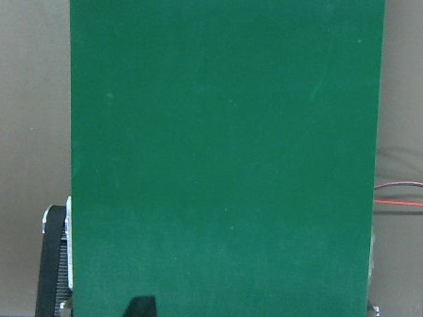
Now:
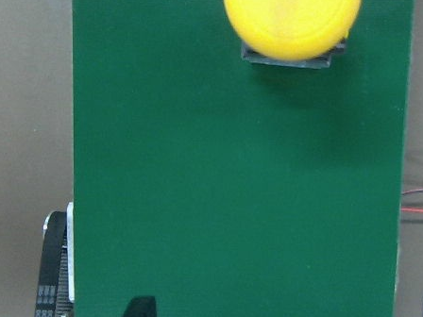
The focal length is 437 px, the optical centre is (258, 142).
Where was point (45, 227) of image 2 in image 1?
[44, 221]
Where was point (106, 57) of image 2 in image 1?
[102, 61]
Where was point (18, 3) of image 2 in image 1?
[15, 8]
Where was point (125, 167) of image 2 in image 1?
[120, 162]
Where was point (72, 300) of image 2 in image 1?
[71, 286]
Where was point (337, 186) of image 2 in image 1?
[315, 179]
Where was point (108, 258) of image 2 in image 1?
[104, 247]
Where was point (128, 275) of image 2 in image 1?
[124, 262]
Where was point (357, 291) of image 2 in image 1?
[334, 275]
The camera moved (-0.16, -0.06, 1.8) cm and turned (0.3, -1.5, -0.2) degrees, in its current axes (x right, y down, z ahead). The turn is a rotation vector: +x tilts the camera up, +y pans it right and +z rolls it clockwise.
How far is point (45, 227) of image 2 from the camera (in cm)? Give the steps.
Match in image 1: (44, 221)
Lens distortion: small
Corrected for the turn = (44, 221) rotated by (-0.3, 1.5, 0.2) degrees = (58, 222)
Disparity in x = 58 - 45 = 13 px
Pixels from centre = 58 - 258 = -200 px
Depth = (focal length * move right - pixels from centre * move ahead) / disparity = (437 * (-0.16) - (-200) * 1.8) / 13 = (-69.92 - (-360)) / 13 = 290.08 / 13 = 22.3 cm
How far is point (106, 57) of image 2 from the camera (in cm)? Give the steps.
Match in image 1: (102, 61)
Lens distortion: small
Corrected for the turn = (102, 61) rotated by (-0.3, 1.5, 0.2) degrees = (115, 64)
Disparity in x = 115 - 106 = 9 px, too small to triangulate
Depth ~ 18.9 cm
